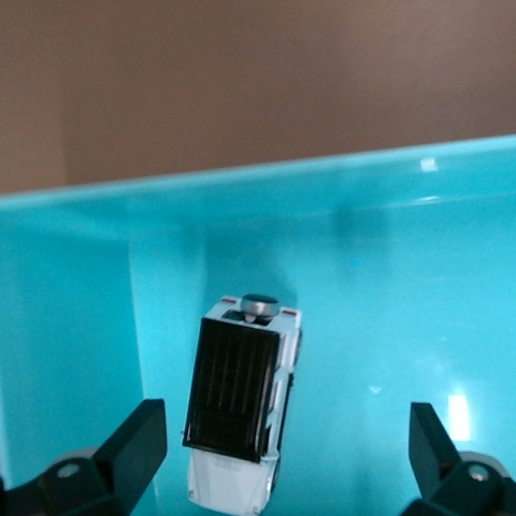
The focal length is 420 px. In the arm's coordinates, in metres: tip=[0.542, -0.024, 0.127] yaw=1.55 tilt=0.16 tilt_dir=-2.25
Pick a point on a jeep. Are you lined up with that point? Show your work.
Jeep: at (235, 399)
Where the gripper would land: (314, 362)
Error right in the picture ≈ -0.029 m
Error up in the picture ≈ -0.003 m
Picture right, in the arm's axes = (cos(yaw), sin(yaw)) = (cos(1.55), sin(1.55)) = (0.021, 1.000)
Picture up, in the arm's axes = (-sin(yaw), cos(yaw)) = (-1.000, 0.021)
Move = error right · picture right + error up · picture up = -0.029 · (0.021, 1.000) + (-0.003) · (-1.000, 0.021) = (0.002, -0.029) m
New position = tip + move = (0.542, -0.024) + (0.002, -0.029) = (0.544, -0.053) m
Length of the move = √(0.002² + (-0.029)²) = 0.029 m
Lined up (within 0.02 m)? 0.029 ≥ 0.02, so no
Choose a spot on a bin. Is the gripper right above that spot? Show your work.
Bin: at (488, 205)
Where the gripper would land: (314, 362)
Error right in the picture ≈ 0.095 m
Error up in the picture ≈ 0.086 m
Picture right, in the arm's axes = (cos(yaw), sin(yaw)) = (cos(1.55), sin(1.55)) = (0.021, 1.000)
Picture up, in the arm's axes = (-sin(yaw), cos(yaw)) = (-1.000, 0.021)
Move = error right · picture right + error up · picture up = 0.095 · (0.021, 1.000) + 0.086 · (-1.000, 0.021) = (-0.084, 0.097) m
New position = tip + move = (0.542, -0.024) + (-0.084, 0.097) = (0.458, 0.073) m
Length of the move = √((-0.084)² + 0.097²) = 0.128 m
Lined up (within 0.02 m)? 0.128 ≥ 0.02, so no
